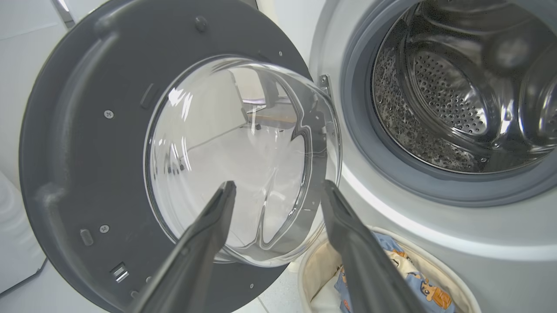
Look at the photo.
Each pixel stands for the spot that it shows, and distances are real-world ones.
<question>Work out how far pixel 444,228 is from pixel 153,250.</question>
<answer>46.1 centimeters</answer>
<question>Tell me the distance between pixel 345,112 and pixel 473,146.</question>
<answer>41.9 centimeters</answer>
<question>Is pixel 444,228 or is pixel 123,224 the farther one from the camera?</question>
<answer>pixel 444,228</answer>
